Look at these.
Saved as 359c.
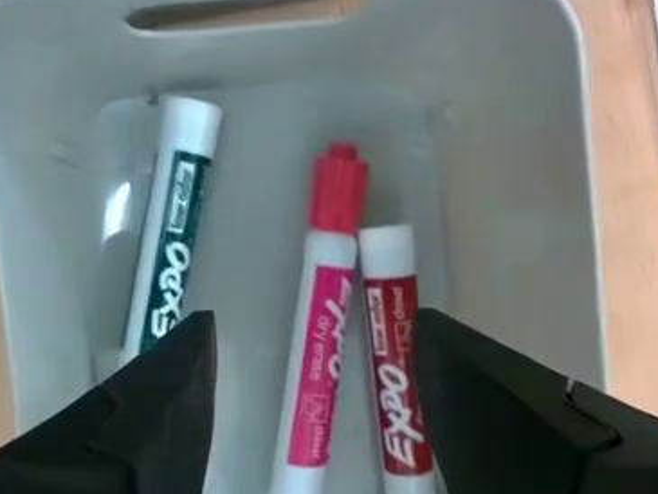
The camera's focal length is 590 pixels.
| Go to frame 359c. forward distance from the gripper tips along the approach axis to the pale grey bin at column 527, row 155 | 5.1 centimeters |
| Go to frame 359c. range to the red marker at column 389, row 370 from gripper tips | 8.6 centimeters |
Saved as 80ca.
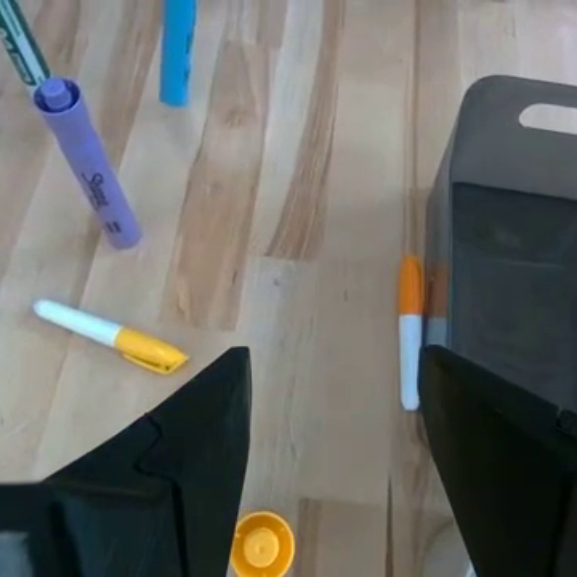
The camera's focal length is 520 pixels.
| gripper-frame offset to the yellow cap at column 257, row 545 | left 2.9 centimeters, down 14.3 centimeters, forward 8.9 centimeters |
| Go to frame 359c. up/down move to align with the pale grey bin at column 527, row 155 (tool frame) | up 2.4 centimeters |
